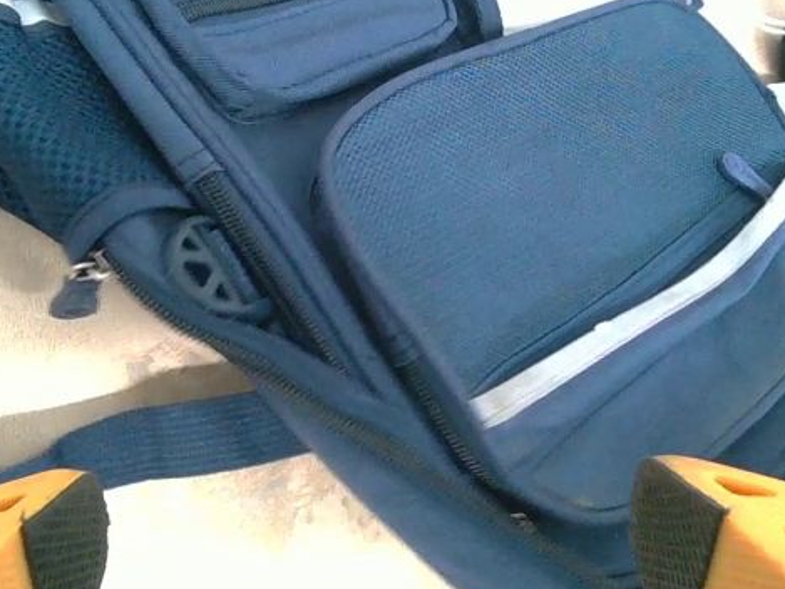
Q1. Where does the strap @ (146, 442) sit laterally compared with the fingertips? A rough figure will do. Don't use digits.
A1. left by seventy-three millimetres

Q2. Tell me how much farther the gripper must advance to line up with the strap @ (146, 442). A rough figure will do. Don't use digits.
A2. ninety-seven millimetres

